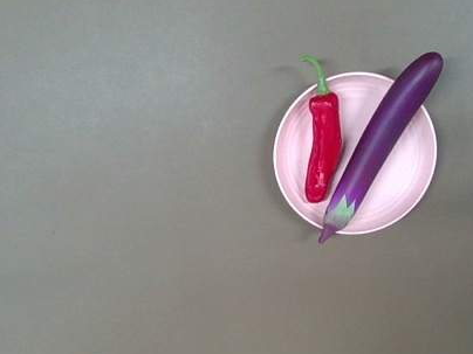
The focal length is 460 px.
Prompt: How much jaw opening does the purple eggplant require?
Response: about 38 mm

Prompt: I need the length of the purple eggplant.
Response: about 249 mm

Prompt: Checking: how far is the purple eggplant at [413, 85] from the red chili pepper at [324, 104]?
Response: about 99 mm

